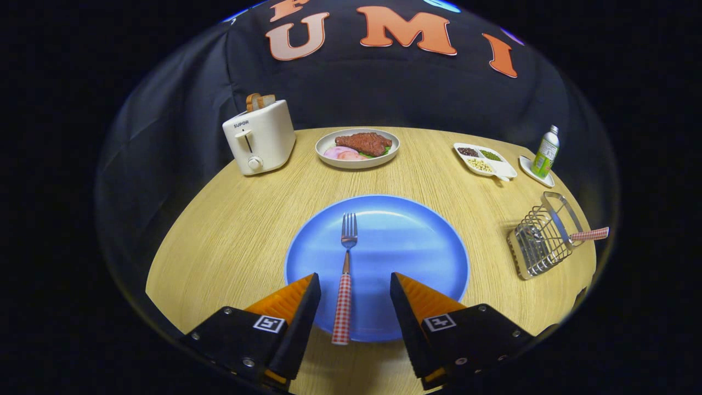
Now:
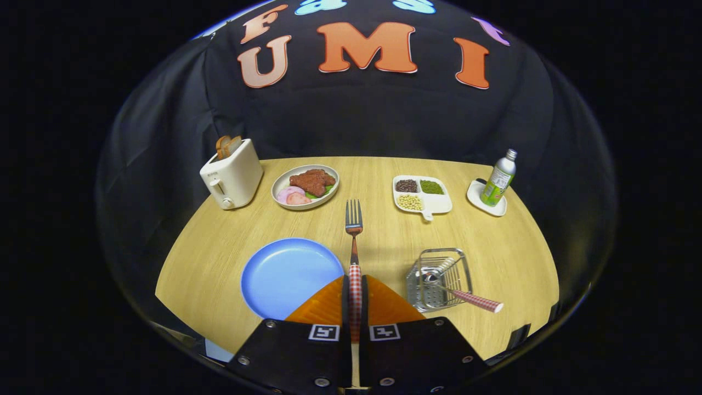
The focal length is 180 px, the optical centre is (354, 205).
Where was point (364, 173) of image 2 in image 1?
[418, 140]
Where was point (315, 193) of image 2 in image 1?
[373, 152]
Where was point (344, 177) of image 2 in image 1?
[400, 141]
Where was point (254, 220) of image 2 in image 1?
[292, 184]
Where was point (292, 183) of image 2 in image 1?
[339, 144]
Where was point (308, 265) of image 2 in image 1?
[394, 231]
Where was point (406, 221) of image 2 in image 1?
[482, 183]
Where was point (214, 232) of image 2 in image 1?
[231, 203]
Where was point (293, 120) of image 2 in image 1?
[328, 91]
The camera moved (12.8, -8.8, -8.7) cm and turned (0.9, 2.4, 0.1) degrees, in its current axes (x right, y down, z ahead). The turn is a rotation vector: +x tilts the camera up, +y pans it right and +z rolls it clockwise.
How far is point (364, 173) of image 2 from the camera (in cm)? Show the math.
Match in image 1: (418, 140)
Lens distortion: too large to triangulate
Depth ≈ 55.0 cm
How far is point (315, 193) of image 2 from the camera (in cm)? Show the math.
Match in image 1: (373, 152)
Lens distortion: too large to triangulate
Depth ≈ 46.1 cm
